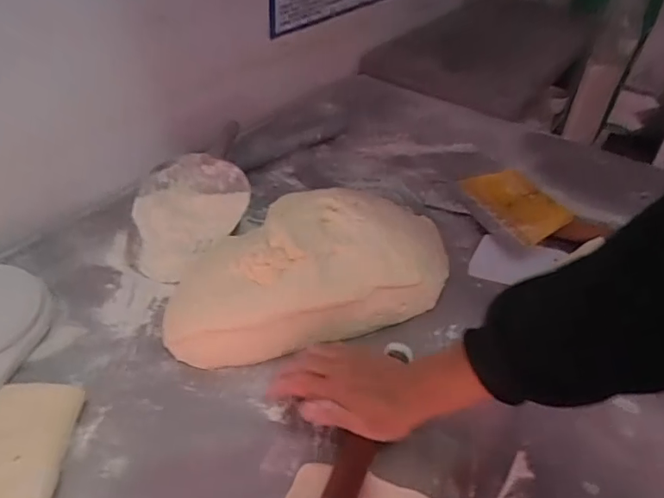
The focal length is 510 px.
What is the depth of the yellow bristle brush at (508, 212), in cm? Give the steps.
Edge pixels: (463, 179), (542, 241)
Actual span parallel to the image plane ≈ 16.2 cm
Apparent span = √((542 - 463)² + (241 - 179)²) = 100 px
Depth = focal length · actual span / apparent span = 510 · 16.2 / 100 = 82.6 cm
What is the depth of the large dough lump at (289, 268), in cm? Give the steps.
Edge pixels: (163, 320), (443, 242)
Actual span parallel to the image plane ≈ 36.0 cm
Apparent span = √((443 - 163)² + (320 - 242)²) = 291 px
Depth = focal length · actual span / apparent span = 510 · 36.0 / 291 = 63.1 cm
